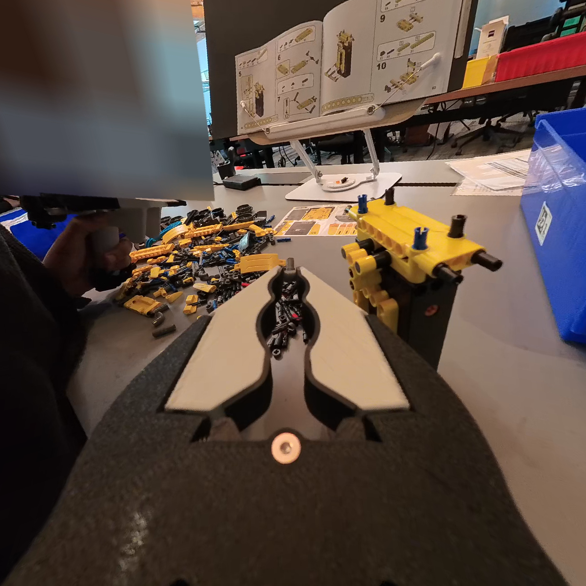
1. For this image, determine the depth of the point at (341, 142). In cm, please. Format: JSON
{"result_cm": 211.2}
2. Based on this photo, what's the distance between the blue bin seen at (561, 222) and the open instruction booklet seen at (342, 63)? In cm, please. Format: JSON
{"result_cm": 35.8}
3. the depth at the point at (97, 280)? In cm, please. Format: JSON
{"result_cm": 33.9}
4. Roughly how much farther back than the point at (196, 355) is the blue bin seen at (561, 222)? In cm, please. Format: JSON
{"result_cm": 11.9}
